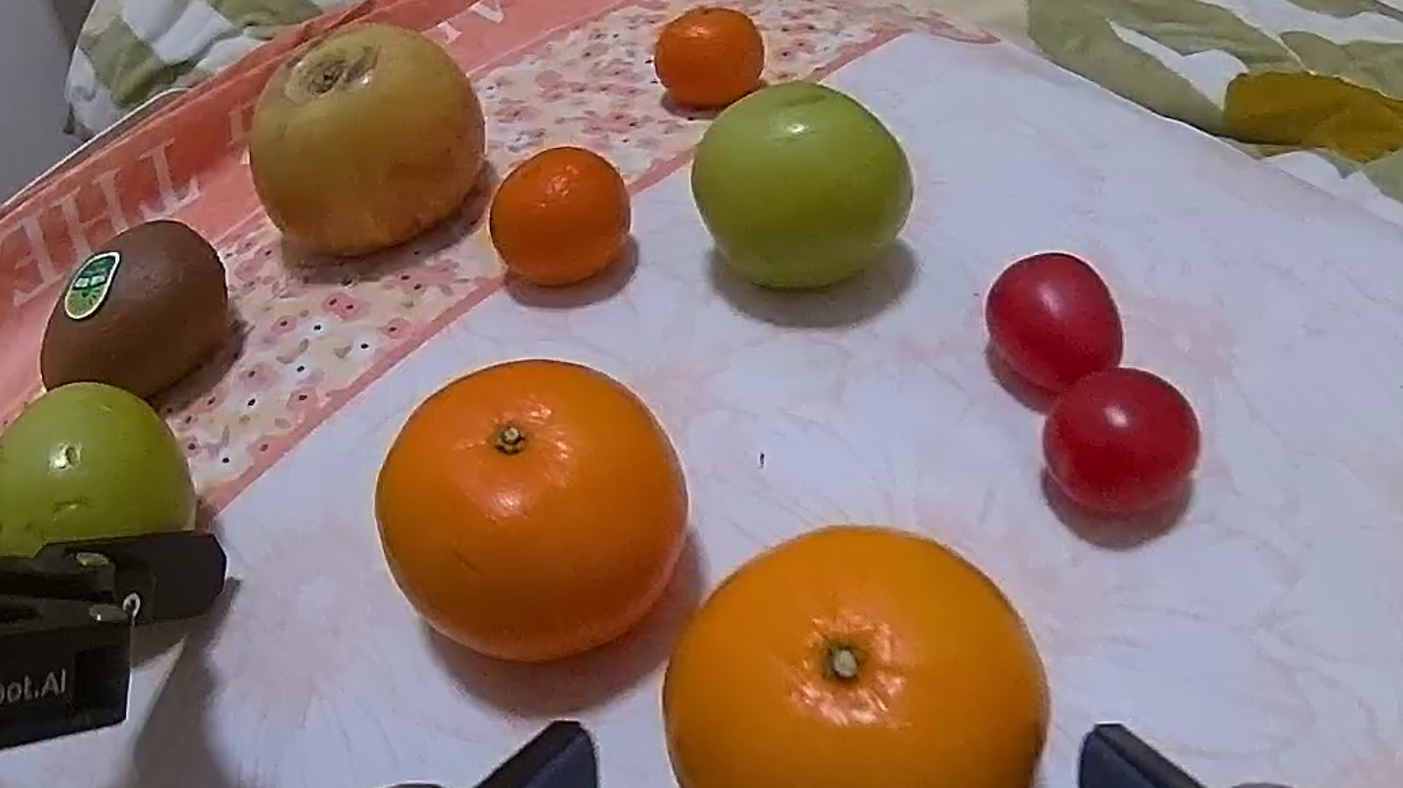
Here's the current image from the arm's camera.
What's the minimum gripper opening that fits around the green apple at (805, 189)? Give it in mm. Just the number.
49
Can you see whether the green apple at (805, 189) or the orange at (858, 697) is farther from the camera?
green apple
